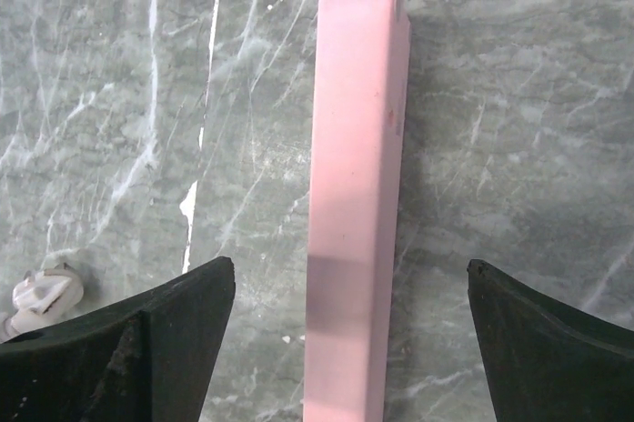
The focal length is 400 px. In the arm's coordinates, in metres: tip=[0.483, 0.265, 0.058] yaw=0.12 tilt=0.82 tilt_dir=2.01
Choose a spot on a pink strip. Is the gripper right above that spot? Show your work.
Pink strip: pixel (364, 29)
Going straight down, the gripper lands at: (349, 265)
Offset right in the image ~ 0.007 m
Offset up in the image ~ 0.083 m
Image right, in the arm's axes = (cos(yaw), sin(yaw)) = (cos(0.12), sin(0.12)) = (0.993, 0.120)
Image up, in the arm's axes = (-sin(yaw), cos(yaw)) = (-0.120, 0.993)
Move = offset right * image right + offset up * image up = 0.007 * (0.993, 0.120) + 0.083 * (-0.120, 0.993) = (-0.003, 0.083) m
New position = tip + move = (0.483, 0.265) + (-0.003, 0.083) = (0.480, 0.348) m
Length of the move = sqrt((-0.003)**2 + 0.083**2) = 0.083 m
Lined up (within 0.02 m)? 0.083 >= 0.02, so no
